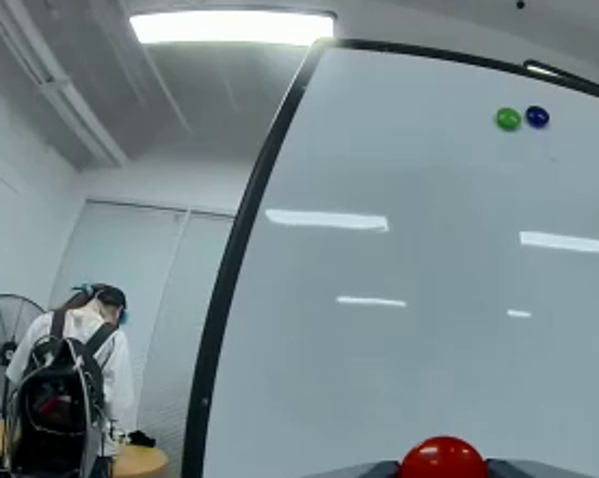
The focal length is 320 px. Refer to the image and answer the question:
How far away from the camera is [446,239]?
0.266m

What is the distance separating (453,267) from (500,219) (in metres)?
0.070

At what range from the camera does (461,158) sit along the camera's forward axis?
301mm

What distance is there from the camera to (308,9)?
5.050ft

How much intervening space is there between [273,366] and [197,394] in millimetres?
70

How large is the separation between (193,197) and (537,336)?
266.3 centimetres

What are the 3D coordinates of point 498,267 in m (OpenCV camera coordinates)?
(0.165, 0.020, 0.242)

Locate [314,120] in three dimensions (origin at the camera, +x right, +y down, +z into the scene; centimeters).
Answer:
(1.1, -12.8, 36.6)

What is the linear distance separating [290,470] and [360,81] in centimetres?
40.1

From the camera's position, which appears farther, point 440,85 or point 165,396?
point 165,396

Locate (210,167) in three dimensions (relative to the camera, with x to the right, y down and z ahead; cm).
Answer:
(-69.6, -55.0, 275.5)

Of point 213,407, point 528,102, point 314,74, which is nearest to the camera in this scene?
point 213,407

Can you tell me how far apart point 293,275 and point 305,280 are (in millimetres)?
12

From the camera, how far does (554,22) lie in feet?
5.318

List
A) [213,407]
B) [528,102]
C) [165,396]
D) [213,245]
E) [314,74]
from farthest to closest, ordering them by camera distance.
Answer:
1. [213,245]
2. [165,396]
3. [314,74]
4. [528,102]
5. [213,407]

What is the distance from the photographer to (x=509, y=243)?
9.78 inches

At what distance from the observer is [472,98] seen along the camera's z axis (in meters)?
0.337

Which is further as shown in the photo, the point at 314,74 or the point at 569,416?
the point at 314,74

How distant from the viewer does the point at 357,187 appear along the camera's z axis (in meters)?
0.313

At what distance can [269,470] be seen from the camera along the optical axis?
224 millimetres

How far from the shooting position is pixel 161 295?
232.1 centimetres

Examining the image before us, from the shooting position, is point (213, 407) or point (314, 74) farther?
point (314, 74)

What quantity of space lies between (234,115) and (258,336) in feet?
9.212
